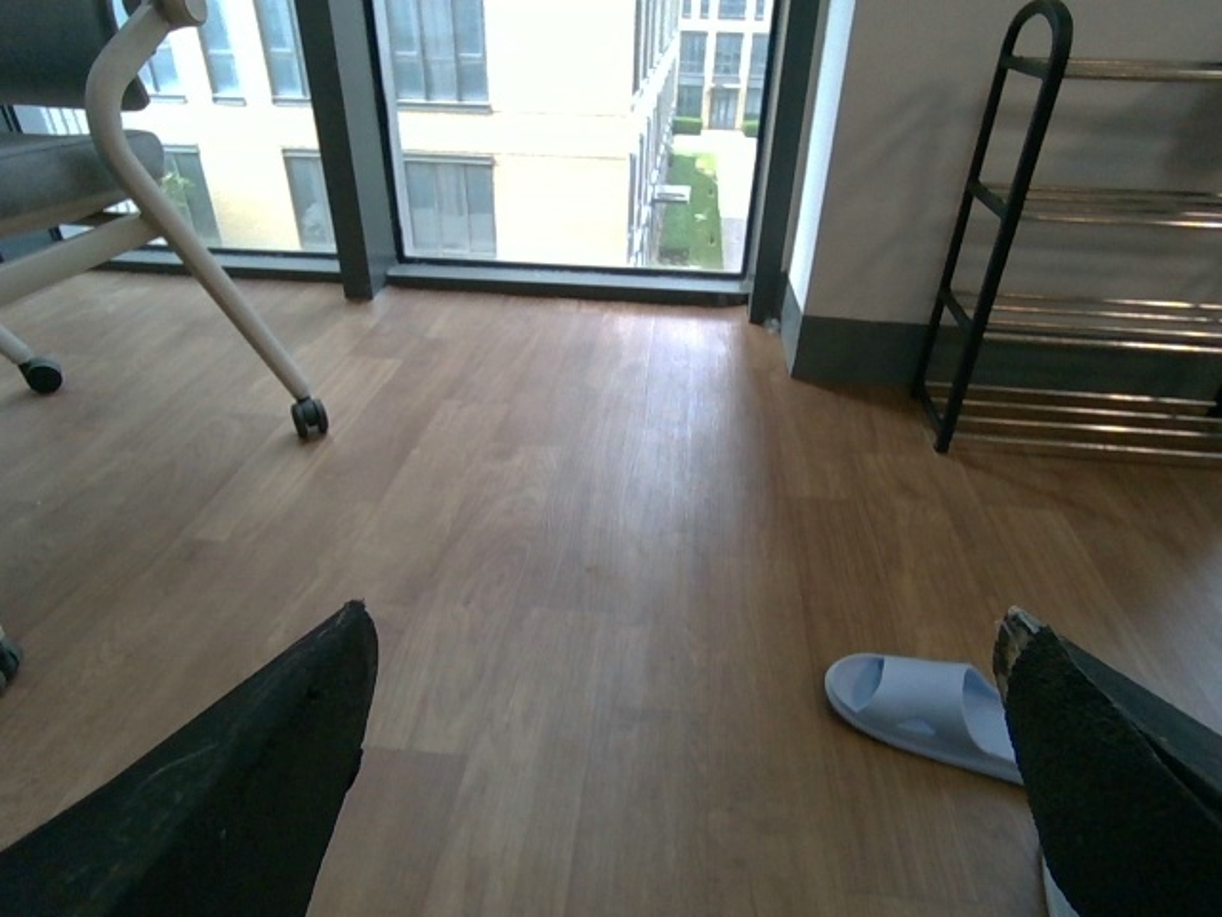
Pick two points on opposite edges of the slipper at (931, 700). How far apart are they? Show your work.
Real size ≈ 8.1 cm
Endpoints: (916, 753), (943, 662)
Size in the image = √((943 - 916)² + (753 - 662)²) = 95 px
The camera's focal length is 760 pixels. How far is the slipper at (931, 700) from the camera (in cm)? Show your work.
Depth = focal length · real size / size in the image = 760 · 8.1 / 95 = 64.8 cm
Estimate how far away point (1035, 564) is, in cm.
87.2
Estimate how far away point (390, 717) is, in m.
0.70
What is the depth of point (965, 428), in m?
1.13
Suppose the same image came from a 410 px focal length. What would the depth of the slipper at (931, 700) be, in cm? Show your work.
Depth = focal length · real size / size in the image = 410 · 8.1 / 95 = 35.0 cm
